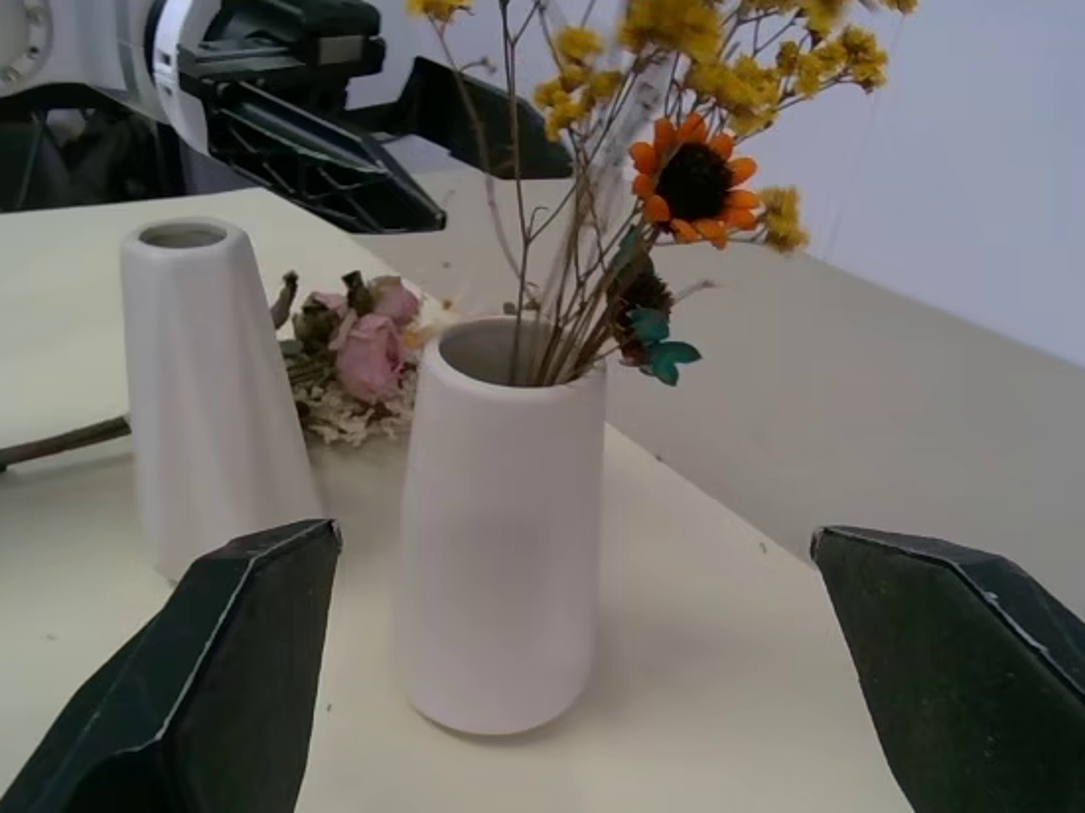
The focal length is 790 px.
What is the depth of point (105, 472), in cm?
38.6
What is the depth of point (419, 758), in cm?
27.3
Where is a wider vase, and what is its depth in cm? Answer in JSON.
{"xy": [502, 486], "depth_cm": 22.8}
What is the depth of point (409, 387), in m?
0.428
